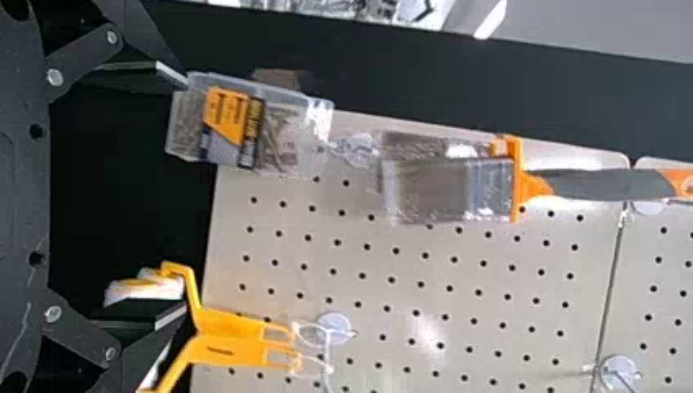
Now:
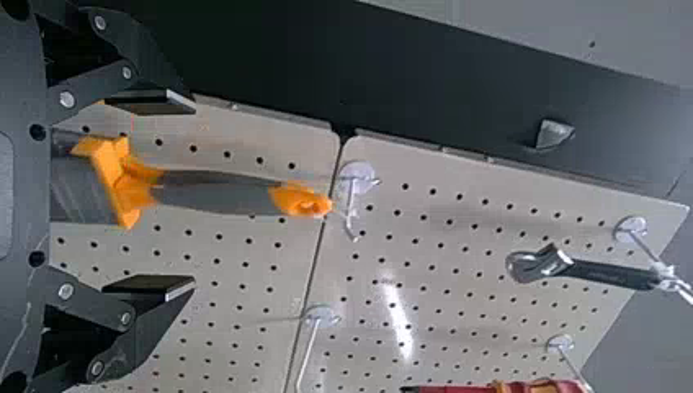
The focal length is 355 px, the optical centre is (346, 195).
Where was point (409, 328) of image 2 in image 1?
out of view
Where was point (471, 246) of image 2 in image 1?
out of view
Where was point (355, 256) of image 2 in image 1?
[653, 288]
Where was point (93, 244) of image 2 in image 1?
[391, 280]
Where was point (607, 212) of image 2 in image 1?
out of view
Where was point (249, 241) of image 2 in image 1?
[541, 272]
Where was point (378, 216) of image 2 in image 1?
[673, 240]
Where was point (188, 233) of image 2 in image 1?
[482, 265]
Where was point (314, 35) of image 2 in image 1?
[586, 81]
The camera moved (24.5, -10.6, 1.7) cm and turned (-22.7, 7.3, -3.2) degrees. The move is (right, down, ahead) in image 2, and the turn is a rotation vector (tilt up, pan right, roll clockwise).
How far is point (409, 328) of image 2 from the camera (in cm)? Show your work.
Match in image 1: out of view, so can't triangulate
Estimated depth: about 42.8 cm
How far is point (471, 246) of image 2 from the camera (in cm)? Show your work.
Match in image 1: out of view, so can't triangulate
Estimated depth: about 38.5 cm
